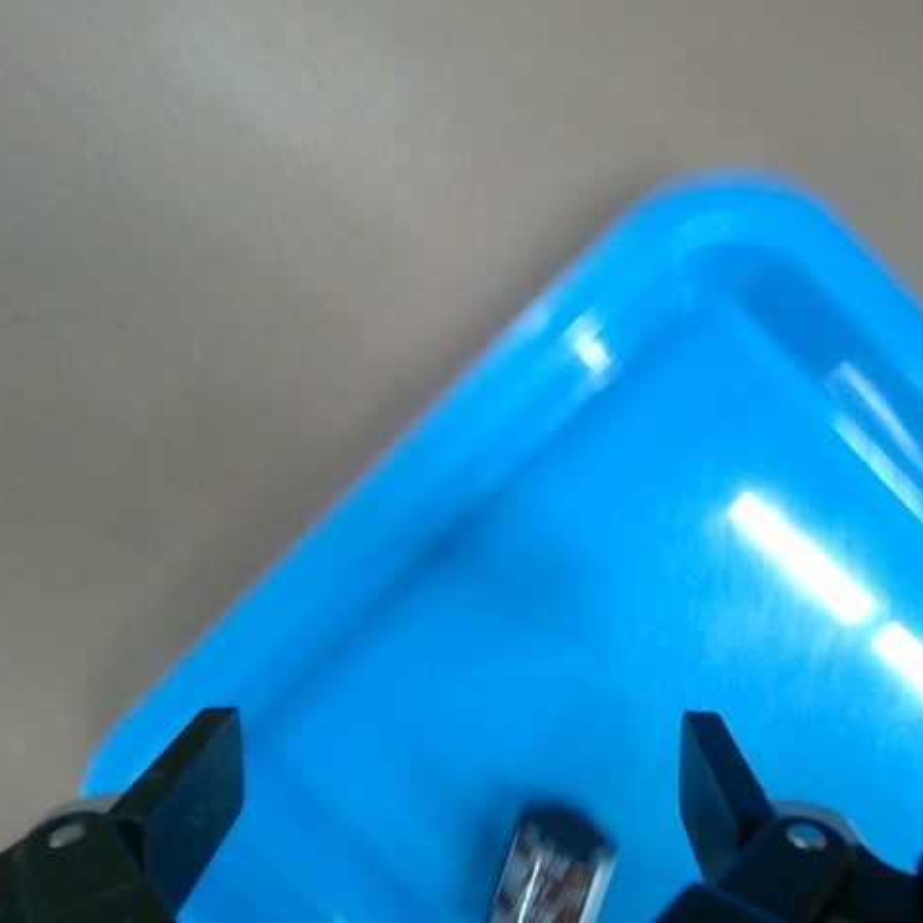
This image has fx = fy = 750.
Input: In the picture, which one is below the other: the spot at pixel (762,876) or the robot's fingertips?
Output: the spot at pixel (762,876)
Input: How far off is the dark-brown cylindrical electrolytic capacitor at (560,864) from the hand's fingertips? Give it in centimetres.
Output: 5.6 centimeters
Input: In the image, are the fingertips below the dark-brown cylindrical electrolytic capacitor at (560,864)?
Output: no
